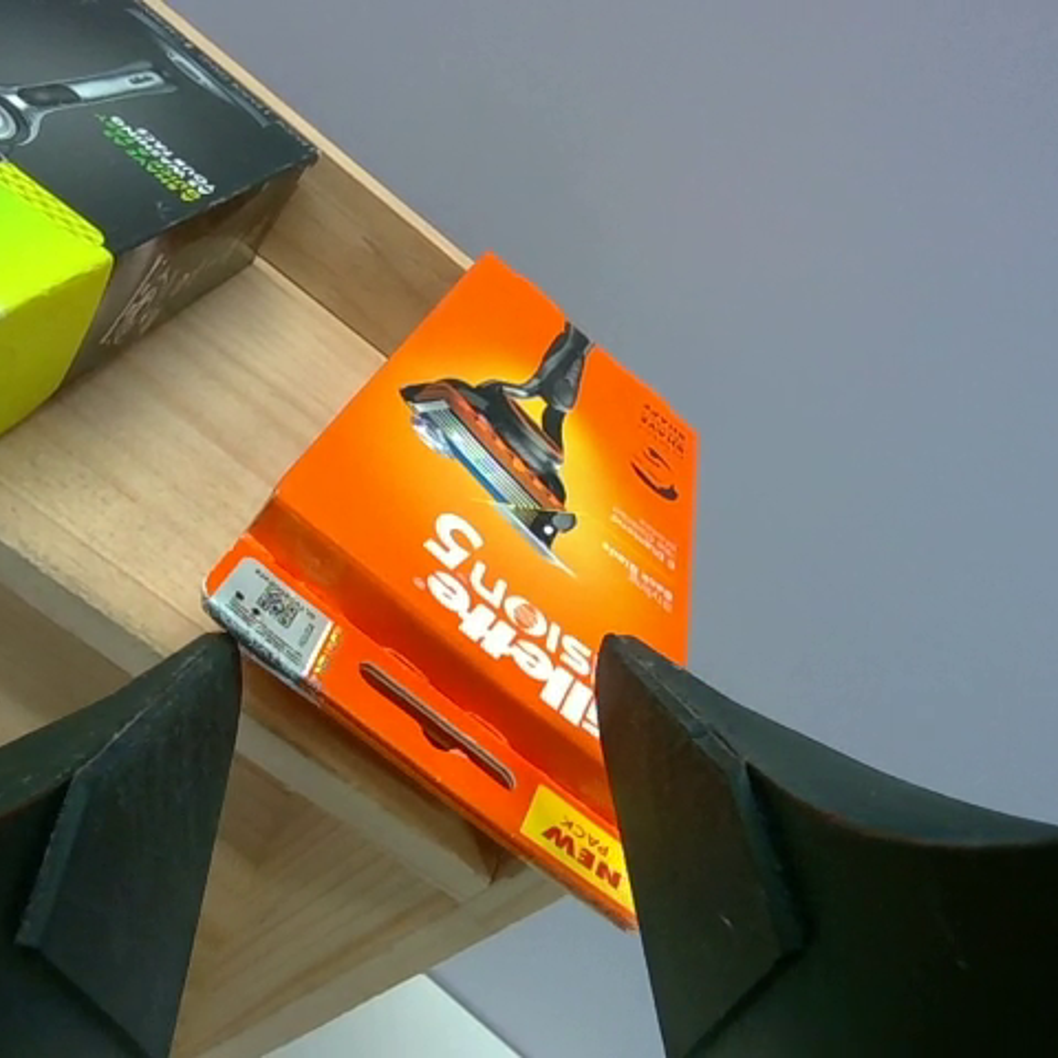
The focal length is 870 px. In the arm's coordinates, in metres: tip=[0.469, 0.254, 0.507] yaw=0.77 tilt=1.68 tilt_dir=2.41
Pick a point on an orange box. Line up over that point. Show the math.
Orange box: at (490, 516)
Where the gripper would land: (387, 649)
Offset right in the picture ≈ 0.024 m
Offset up in the picture ≈ 0.048 m
Picture right, in the arm's axes = (cos(yaw), sin(yaw)) = (cos(0.77), sin(0.77)) = (0.718, 0.696)
Picture up, in the arm's axes = (-sin(yaw), cos(yaw)) = (-0.696, 0.718)
Move = offset right × picture right + offset up × picture up = 0.024 × (0.718, 0.696) + 0.048 × (-0.696, 0.718) = (-0.016, 0.051) m
Target = tip + move = (0.469, 0.254) + (-0.016, 0.051) = (0.453, 0.305) m
Distance to move = √((-0.016)² + 0.051²) = 0.053 m
Lined up before the move (within 0.02 m)? 0.053 ≥ 0.02, so no
